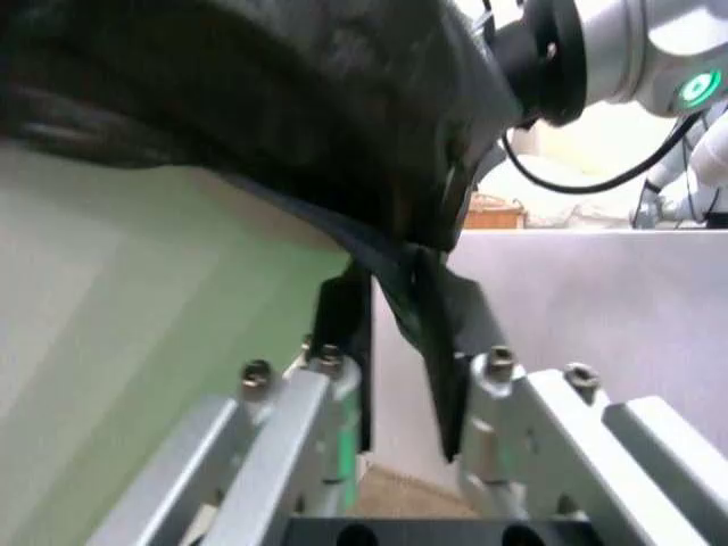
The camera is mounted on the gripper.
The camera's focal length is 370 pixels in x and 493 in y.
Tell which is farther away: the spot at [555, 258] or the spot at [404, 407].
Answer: the spot at [404, 407]
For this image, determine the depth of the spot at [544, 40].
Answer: around 22.1 cm
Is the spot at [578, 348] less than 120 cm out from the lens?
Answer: yes
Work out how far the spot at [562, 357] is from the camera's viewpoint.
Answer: around 62.0 cm
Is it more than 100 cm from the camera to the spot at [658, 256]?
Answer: no
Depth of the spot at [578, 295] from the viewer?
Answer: around 59.9 cm
